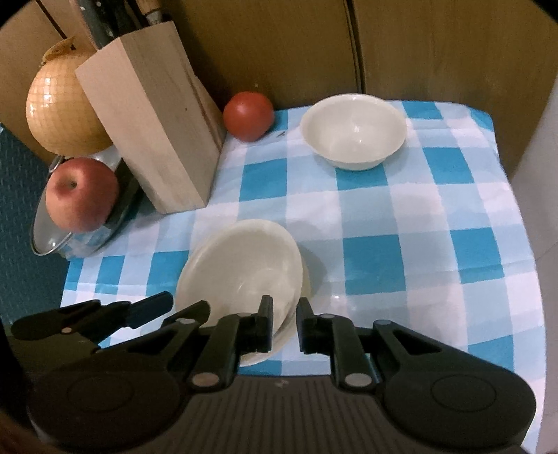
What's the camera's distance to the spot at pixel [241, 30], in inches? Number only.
9

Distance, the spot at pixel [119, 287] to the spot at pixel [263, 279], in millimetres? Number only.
219

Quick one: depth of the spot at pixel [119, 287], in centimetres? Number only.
29

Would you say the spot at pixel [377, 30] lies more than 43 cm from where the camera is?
Nope.

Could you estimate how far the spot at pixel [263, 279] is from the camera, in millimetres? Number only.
203

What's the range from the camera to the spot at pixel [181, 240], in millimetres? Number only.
293

